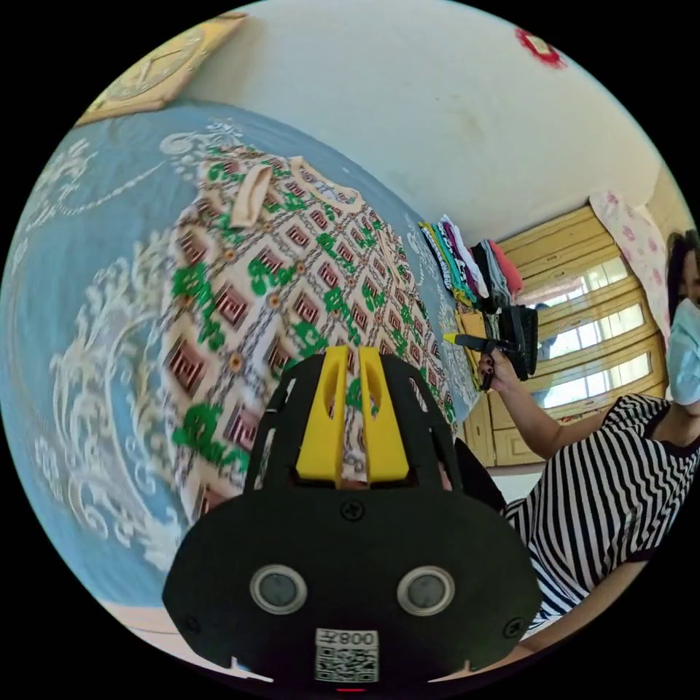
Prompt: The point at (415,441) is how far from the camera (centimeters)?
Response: The point at (415,441) has a depth from the camera of 7.1 centimeters.

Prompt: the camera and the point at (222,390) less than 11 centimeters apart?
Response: No.

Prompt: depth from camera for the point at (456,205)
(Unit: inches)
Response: The range from the camera to the point at (456,205) is 37.5 inches.

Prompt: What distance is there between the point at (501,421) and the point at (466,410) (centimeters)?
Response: Measured in 3D, the distance from the point at (501,421) to the point at (466,410) is 129.4 centimeters.

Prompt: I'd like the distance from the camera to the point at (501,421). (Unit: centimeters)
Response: The point at (501,421) lies at roughly 144.9 centimeters from the camera.

